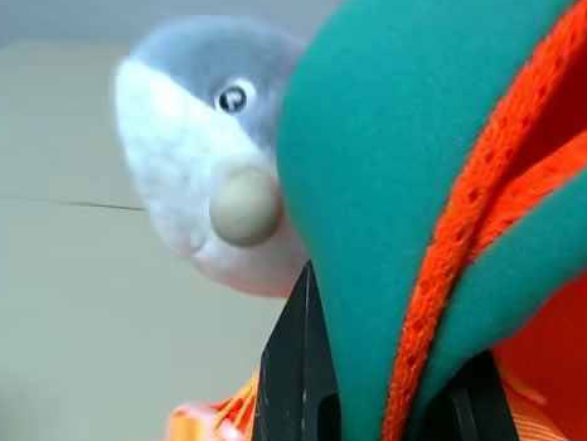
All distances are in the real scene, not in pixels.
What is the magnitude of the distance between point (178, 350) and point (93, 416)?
6.1 centimetres

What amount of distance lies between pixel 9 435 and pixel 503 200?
0.30 meters

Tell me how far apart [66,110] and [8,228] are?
1.016 ft

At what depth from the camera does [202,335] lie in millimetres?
331

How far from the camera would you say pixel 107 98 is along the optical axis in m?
0.74

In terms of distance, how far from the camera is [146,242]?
16.74 inches

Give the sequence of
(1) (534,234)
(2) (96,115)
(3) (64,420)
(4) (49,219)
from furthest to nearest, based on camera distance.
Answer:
(2) (96,115), (4) (49,219), (3) (64,420), (1) (534,234)

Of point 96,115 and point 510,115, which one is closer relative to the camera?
point 510,115

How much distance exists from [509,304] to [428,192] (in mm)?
19

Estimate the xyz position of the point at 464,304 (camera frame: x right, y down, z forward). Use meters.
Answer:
(0.024, 0.012, 0.069)

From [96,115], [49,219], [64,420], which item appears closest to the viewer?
[64,420]

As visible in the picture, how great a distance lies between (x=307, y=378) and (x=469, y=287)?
0.03 metres

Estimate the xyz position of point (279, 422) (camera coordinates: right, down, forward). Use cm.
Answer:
(-0.2, 3.1, 7.6)

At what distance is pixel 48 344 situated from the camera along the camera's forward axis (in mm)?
331

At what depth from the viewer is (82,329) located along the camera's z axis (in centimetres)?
34.1

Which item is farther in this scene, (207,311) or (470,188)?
(207,311)

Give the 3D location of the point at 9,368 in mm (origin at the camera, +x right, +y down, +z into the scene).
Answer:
(-176, 92, 315)

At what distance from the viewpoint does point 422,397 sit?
0.07 meters

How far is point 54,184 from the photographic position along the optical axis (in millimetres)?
519

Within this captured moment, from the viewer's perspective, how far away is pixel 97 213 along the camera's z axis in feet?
1.53

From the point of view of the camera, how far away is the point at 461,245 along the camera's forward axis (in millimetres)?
68

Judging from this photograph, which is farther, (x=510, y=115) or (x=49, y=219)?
(x=49, y=219)

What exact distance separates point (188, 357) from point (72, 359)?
73 millimetres
